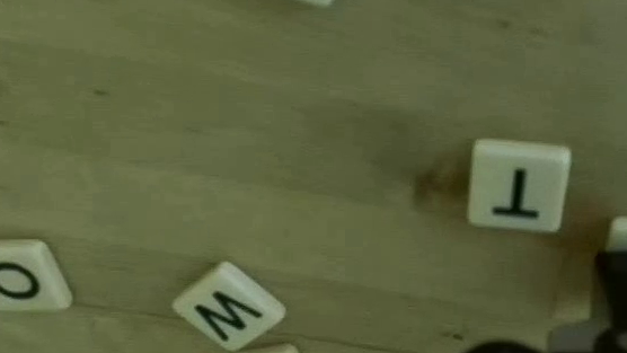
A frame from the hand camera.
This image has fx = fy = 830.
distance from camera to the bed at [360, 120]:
No bed visible
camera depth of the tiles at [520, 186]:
16 centimeters
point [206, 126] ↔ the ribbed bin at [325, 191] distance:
No ribbed bin in this image
